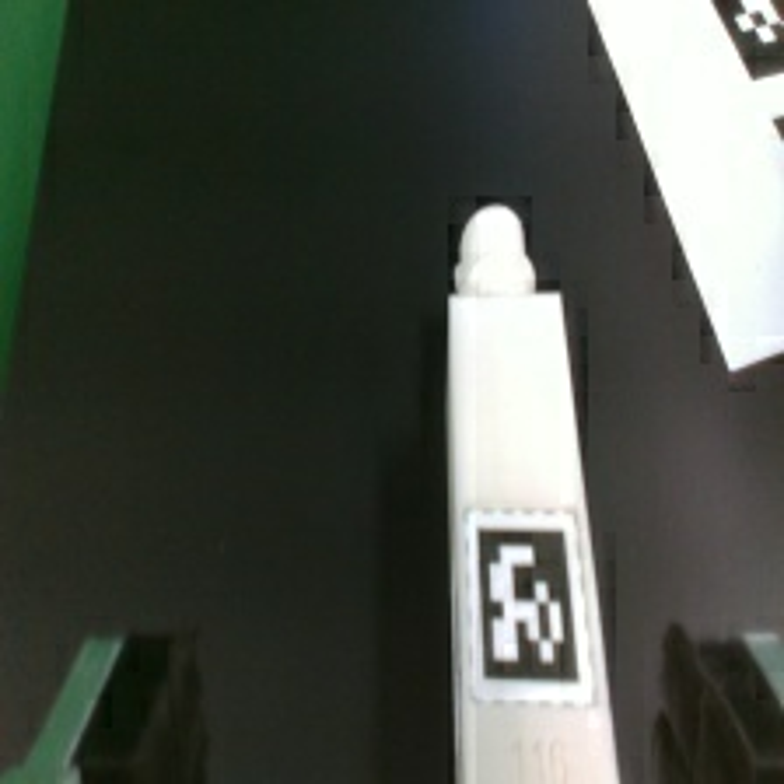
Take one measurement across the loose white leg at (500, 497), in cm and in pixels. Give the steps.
True size ≈ 3.1 cm
Opposite edges: (450, 500), (583, 493)
Apparent size = √((583 − 450)² + (500 − 493)²) = 133 px
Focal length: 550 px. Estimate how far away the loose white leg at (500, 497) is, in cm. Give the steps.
Depth = focal length × true size ÷ apparent size = 550 × 3.1 ÷ 133 = 12.8 cm
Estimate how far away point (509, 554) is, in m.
0.125
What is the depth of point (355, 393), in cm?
17.9
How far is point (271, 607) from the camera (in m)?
0.155
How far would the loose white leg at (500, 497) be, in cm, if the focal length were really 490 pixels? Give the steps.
Depth = focal length × true size ÷ apparent size = 490 × 3.1 ÷ 133 = 11.4 cm
